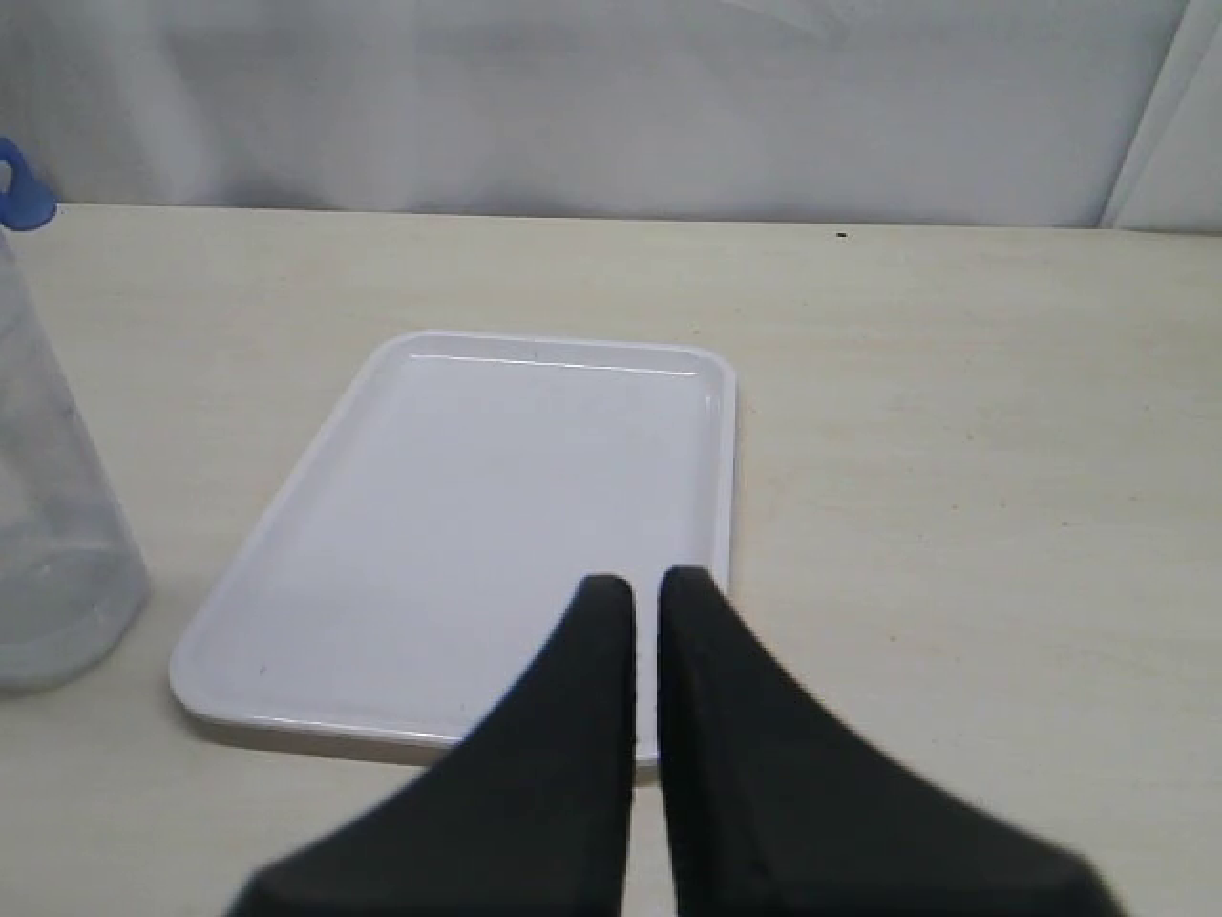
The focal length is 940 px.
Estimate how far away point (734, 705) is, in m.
0.08
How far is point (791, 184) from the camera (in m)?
0.68
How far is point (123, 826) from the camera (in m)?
0.31
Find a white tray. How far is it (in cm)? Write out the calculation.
Position in the image: (480, 497)
Edges: (253, 529), (730, 565)
Size in the image = √((730 − 253)² + (565 − 529)²) = 478 px
Real size ≈ 20.5 cm
Distance = focal length × real size ÷ size in the image = 940 × 20.5 ÷ 478 = 40.3 cm
